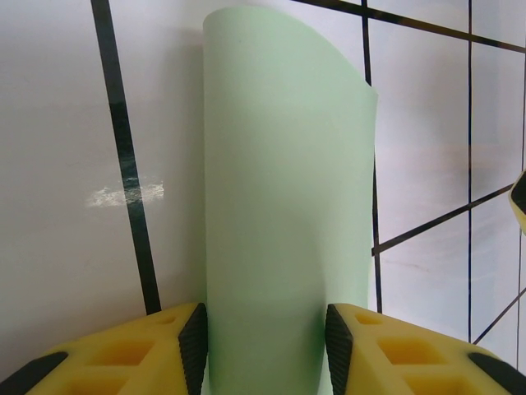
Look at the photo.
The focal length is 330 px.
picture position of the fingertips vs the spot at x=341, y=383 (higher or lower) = higher
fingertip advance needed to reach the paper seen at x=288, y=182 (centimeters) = 1.1
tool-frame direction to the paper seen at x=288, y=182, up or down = up
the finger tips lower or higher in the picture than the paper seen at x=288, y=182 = lower
